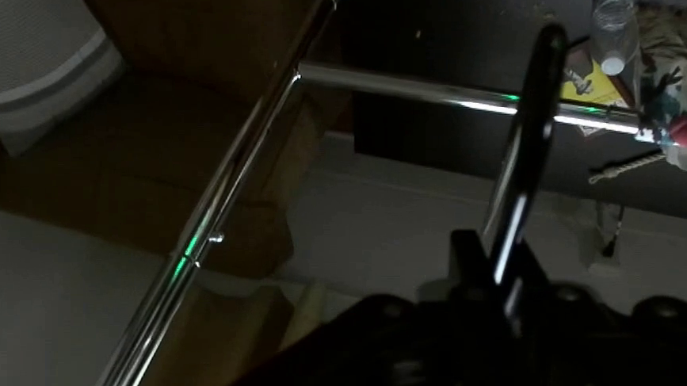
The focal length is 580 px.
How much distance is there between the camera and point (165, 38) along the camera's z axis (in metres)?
1.191

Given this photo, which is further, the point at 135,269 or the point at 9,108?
the point at 135,269

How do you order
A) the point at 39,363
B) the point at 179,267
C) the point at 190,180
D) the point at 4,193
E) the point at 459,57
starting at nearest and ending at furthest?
the point at 179,267
the point at 459,57
the point at 190,180
the point at 4,193
the point at 39,363

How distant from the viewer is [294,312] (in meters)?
1.242

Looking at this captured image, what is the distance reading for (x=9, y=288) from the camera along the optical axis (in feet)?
5.246

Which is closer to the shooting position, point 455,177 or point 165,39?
point 165,39

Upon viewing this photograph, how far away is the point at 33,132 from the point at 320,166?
0.864 m

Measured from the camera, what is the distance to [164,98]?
1288 mm

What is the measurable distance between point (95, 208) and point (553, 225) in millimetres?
1217

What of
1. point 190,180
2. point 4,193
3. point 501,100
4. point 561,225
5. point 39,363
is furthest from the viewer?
point 561,225

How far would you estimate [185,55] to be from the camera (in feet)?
3.957

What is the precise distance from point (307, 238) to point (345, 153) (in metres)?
0.368

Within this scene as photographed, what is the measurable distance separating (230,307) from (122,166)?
14.89 inches

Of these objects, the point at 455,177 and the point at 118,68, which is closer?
the point at 118,68

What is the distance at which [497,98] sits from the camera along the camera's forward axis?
21.43 inches

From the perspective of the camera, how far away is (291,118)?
130.4cm

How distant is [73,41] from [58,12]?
0.070m

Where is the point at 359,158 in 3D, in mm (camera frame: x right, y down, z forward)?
(54, -112, 1917)

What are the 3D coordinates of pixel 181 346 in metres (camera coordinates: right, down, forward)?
(-0.343, 0.327, 1.251)

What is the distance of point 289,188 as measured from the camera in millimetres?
1319

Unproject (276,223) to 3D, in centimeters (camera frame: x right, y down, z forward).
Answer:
(-14.5, 6.7, 128.7)

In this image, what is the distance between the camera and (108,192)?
121.0 centimetres

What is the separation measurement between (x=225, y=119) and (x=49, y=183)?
1.267ft
